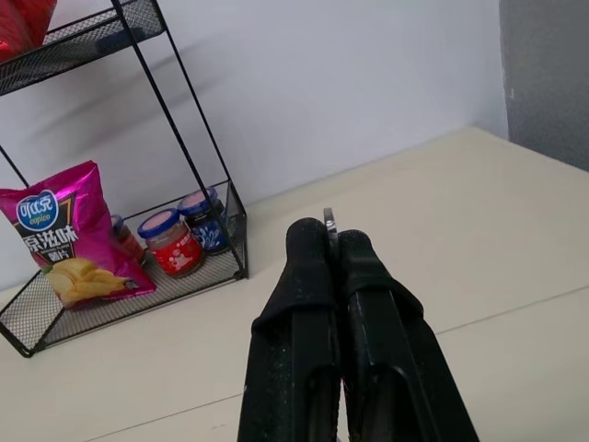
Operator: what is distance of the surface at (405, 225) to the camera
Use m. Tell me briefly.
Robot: Somewhere near 0.431 m.
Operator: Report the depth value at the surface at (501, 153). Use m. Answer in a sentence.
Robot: Its depth is about 0.509 m.
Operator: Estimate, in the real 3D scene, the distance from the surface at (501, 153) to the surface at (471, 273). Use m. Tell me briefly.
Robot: approx 0.270 m
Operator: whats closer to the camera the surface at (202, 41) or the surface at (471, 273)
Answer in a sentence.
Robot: The surface at (471, 273) is nearer.
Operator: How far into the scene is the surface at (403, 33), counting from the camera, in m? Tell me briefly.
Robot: 0.562 m or so.
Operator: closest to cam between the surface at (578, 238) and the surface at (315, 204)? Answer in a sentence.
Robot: It's the surface at (578, 238).
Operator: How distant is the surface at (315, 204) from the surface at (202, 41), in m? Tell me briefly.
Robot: Just about 0.299 m.
